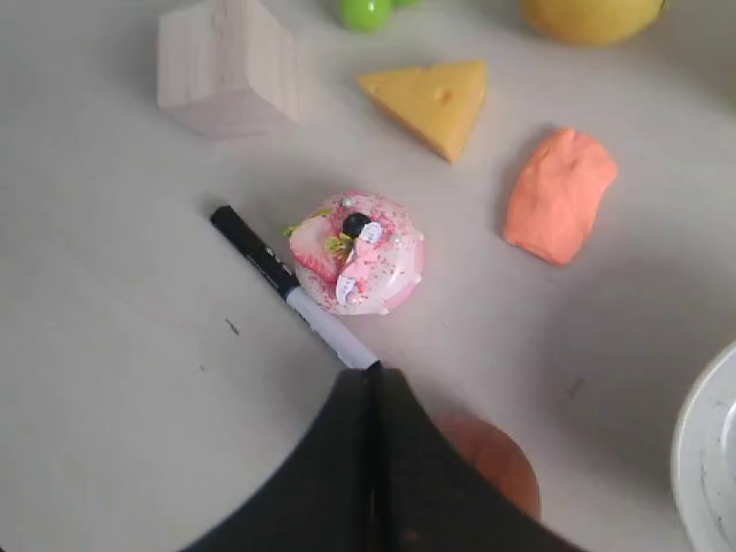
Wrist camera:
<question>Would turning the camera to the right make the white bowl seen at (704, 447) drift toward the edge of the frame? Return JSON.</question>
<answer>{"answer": "no"}</answer>
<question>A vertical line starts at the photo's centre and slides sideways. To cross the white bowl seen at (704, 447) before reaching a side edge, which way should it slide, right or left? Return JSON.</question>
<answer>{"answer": "right"}</answer>
